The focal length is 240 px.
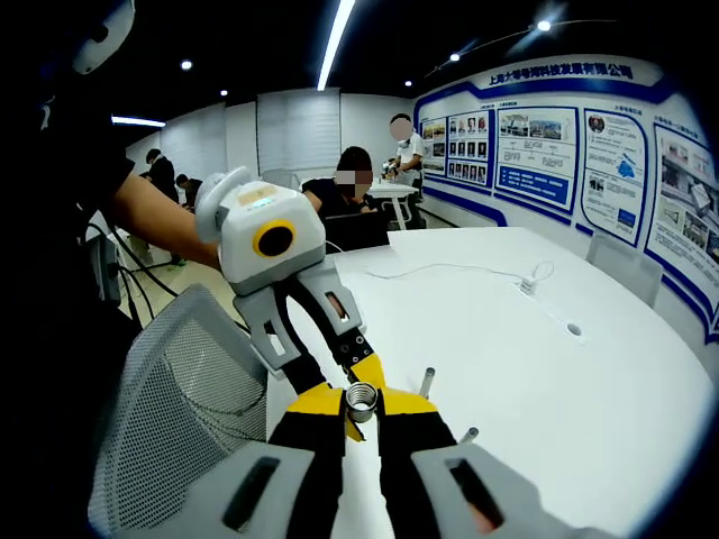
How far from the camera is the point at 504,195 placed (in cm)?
238.5

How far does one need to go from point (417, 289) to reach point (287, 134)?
180.58 inches

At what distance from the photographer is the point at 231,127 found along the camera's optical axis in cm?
337.8

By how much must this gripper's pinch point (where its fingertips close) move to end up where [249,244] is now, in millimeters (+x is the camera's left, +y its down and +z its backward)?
(71, -82, -2)

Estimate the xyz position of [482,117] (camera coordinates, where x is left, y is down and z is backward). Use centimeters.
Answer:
(-156.2, -211.3, -228.9)

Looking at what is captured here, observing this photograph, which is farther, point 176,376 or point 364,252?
point 364,252

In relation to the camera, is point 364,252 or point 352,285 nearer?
point 352,285

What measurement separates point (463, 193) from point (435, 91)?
2.019 meters

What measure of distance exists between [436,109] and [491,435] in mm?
4498

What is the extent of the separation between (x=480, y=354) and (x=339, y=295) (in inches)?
11.49

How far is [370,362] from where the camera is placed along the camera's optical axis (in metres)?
0.148

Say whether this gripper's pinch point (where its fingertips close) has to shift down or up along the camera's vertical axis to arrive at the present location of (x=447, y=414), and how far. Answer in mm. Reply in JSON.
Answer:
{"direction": "down", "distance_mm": 113}

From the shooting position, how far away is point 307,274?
17.2 centimetres

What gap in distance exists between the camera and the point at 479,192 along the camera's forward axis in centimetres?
287.0

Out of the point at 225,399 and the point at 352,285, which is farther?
the point at 352,285

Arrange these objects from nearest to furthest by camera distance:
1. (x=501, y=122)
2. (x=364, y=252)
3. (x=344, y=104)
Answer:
(x=364, y=252) → (x=501, y=122) → (x=344, y=104)

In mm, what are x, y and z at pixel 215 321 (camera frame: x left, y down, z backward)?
(209, 62, -282)

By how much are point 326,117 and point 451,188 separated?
274.7cm

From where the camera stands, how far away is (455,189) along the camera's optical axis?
11.187ft

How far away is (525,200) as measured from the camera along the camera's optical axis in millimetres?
2083

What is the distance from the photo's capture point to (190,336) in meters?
0.237

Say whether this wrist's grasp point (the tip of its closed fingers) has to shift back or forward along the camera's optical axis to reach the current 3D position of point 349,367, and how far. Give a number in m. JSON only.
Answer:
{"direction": "forward", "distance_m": 0.020}

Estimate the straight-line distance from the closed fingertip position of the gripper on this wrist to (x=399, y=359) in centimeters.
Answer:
23.3

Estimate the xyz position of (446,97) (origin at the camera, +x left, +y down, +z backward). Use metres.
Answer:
(-1.347, -2.941, -2.838)

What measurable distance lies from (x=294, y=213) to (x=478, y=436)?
1.000ft

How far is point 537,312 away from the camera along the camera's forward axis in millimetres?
422

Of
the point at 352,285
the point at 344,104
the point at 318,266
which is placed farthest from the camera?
the point at 344,104
